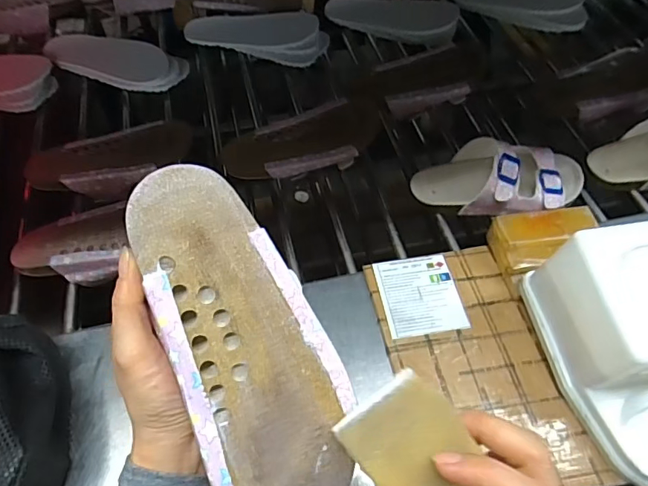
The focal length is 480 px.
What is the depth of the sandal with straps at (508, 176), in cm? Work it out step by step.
Endpoints: (412, 177), (584, 177)
True span ≈ 21.0 cm
Span in the image = 584 - 412 = 172 px
Depth = focal length · true span / span in the image = 480 · 21.0 / 172 = 58.6 cm
